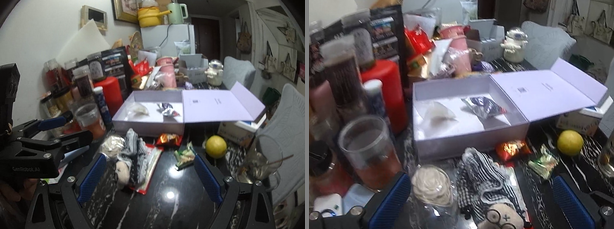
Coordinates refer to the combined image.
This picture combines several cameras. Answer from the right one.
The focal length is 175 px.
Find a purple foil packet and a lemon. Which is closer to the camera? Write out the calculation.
Purple foil packet: at (484, 107), depth ~ 39.8 cm
Lemon: at (570, 142), depth ~ 32.5 cm
Comparison: 32.5 < 39.8
Answer: lemon
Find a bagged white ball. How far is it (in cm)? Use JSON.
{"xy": [431, 185], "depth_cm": 26.3}
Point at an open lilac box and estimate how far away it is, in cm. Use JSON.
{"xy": [470, 141], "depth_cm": 32.1}
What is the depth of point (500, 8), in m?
3.223
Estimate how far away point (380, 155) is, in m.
0.215
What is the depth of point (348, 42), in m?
0.178
